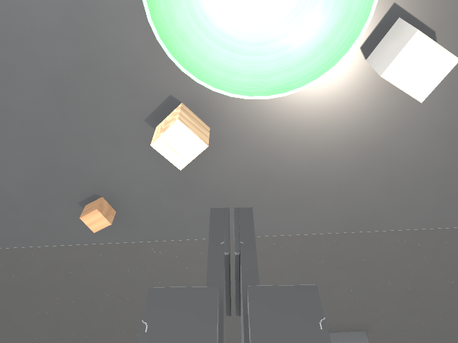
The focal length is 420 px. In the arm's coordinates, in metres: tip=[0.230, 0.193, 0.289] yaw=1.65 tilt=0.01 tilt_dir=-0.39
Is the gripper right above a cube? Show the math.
Cube: at (181, 136)
Where the gripper would land: (229, 10)
Gap right in the image: about -0.049 m
Gap up in the image: about -0.108 m
Image right, in the arm's axes = (cos(yaw), sin(yaw)) = (cos(1.65), sin(1.65)) = (-0.079, 0.997)
Image up, in the arm's axes = (-sin(yaw), cos(yaw)) = (-0.997, -0.079)
Move = gap right * image right + gap up * image up = -0.049 * (-0.079, 0.997) + (-0.108) * (-0.997, -0.079) = (0.112, -0.040) m
New position = tip + move = (0.230, 0.193) + (0.112, -0.040) = (0.342, 0.153) m
Distance to move = sqrt(0.112^2 + (-0.040)^2) = 0.119 m
Lined up (within 0.02 m)? 0.119 >= 0.02, so no
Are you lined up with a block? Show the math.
Block: at (411, 60)
Where the gripper would land: (229, 10)
Gap right in the image: about 0.156 m
Gap up in the image: about -0.034 m
Image right, in the arm's axes = (cos(yaw), sin(yaw)) = (cos(1.65), sin(1.65)) = (-0.079, 0.997)
Image up, in the arm's axes = (-sin(yaw), cos(yaw)) = (-0.997, -0.079)
Move = gap right * image right + gap up * image up = 0.156 * (-0.079, 0.997) + (-0.034) * (-0.997, -0.079) = (0.022, 0.158) m
New position = tip + move = (0.230, 0.193) + (0.022, 0.158) = (0.252, 0.351) m
Distance to move = sqrt(0.022^2 + 0.158^2) = 0.160 m
Lined up (within 0.02 m)? 0.160 >= 0.02, so no
